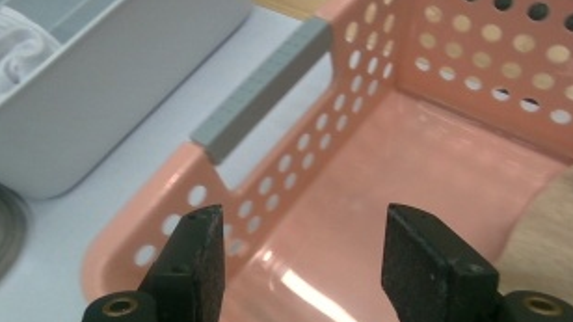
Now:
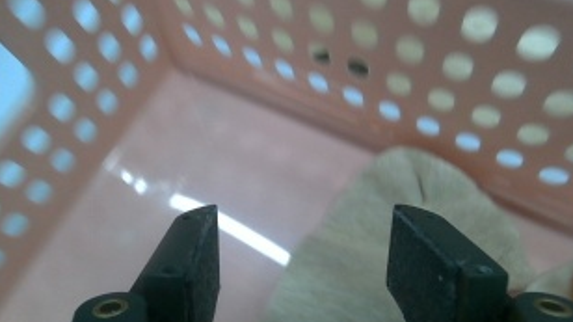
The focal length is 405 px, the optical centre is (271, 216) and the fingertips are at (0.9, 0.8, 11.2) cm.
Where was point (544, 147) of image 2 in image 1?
out of view
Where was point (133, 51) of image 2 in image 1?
[380, 72]
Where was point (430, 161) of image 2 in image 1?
out of view
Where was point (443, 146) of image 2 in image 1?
out of view
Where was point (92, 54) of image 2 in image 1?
[364, 69]
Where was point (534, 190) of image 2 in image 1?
out of view
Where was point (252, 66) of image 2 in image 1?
[458, 86]
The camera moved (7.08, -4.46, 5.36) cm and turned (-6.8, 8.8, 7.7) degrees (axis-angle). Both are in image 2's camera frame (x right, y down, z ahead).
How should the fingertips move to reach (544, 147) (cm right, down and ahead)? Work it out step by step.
Match in image 1: out of view, so can't triangulate
Depth by eye ~ 13.0 cm
Right of the camera = (x - centre x) * depth / focal length = (544 - 271) * 13.0 / 405 = 8.8 cm
Down from the camera = (y - centre y) * depth / focal length = (147 - 216) * 13.0 / 405 = -2.2 cm
Offset = (right, down, depth) - fingertips = (8.8, -2.2, 13.0) - (0.9, 0.8, 11.2) = (7.9, -3.0, 1.8) cm
Is that point where the fingertips would close? no
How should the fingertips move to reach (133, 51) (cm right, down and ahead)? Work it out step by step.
Match in image 1: (380, 72)
Lens distortion: small
With the camera's turn undone = (380, 72) rotated by (6.8, -8.8, -7.7) degrees = (296, 10)
Shift in x = 296 - 133 = 163 px
Pixels from centre = 296 - 271 = 25 px
Depth = (focal length * move right - pixels from centre * move ahead) / shift = (405 * 7.08 - 25 * 5.36) / 163 = (2867.4 - 134) / 163 = 2733.4 / 163 = 16.8 cm
Right of the camera = (x - centre x) * depth / focal length = (133 - 271) * 16.8 / 405 = -5.7 cm
Down from the camera = (y - centre y) * depth / focal length = (51 - 216) * 16.8 / 405 = -6.8 cm
Offset = (right, down, depth) - fingertips = (-5.7, -6.8, 16.8) - (0.9, 0.8, 11.2) = (-6.6, -7.6, 5.6) cm
Is that point where the fingertips would close? no
